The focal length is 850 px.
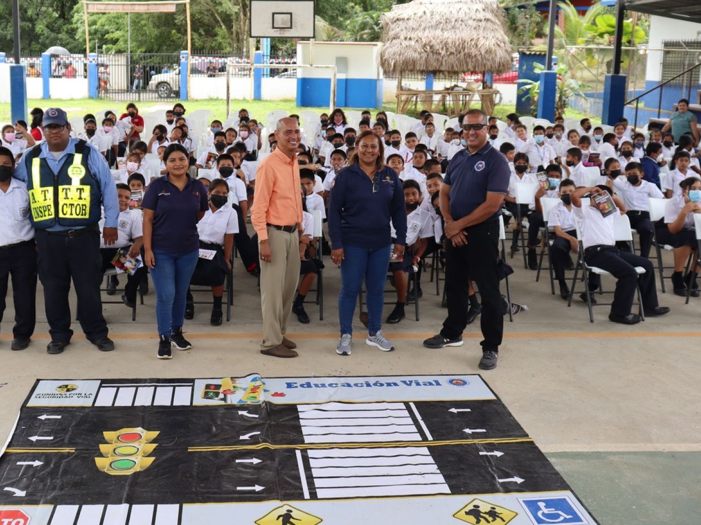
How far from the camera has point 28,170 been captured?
5961 millimetres

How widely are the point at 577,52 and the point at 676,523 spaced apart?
91.3ft

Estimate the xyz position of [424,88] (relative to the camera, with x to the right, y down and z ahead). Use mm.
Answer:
(2806, -6678, 32781)

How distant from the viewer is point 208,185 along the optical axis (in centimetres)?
844

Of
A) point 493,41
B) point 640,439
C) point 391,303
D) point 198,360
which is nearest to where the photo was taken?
point 640,439

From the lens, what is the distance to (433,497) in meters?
4.29

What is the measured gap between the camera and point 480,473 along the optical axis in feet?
15.0

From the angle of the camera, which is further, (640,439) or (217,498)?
(640,439)

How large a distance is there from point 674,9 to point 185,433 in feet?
53.0

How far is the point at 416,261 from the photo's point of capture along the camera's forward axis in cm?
765

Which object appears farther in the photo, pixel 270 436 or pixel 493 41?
pixel 493 41

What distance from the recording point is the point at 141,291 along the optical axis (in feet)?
25.2

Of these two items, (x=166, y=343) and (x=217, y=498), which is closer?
(x=217, y=498)

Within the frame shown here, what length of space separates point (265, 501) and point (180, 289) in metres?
2.55

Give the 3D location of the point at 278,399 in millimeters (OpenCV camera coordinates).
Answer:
(-462, 879, 5438)

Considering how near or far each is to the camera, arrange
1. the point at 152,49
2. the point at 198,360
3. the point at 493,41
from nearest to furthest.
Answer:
the point at 198,360 → the point at 493,41 → the point at 152,49

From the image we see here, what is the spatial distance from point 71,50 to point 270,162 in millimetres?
42516

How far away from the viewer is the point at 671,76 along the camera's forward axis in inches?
925

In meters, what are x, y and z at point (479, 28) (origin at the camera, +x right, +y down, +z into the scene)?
(4.01, -7.29, 26.80)

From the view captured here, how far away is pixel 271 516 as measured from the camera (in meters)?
4.03

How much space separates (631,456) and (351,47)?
29482mm

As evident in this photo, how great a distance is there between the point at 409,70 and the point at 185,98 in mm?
11561

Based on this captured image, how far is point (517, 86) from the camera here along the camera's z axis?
32.8 m
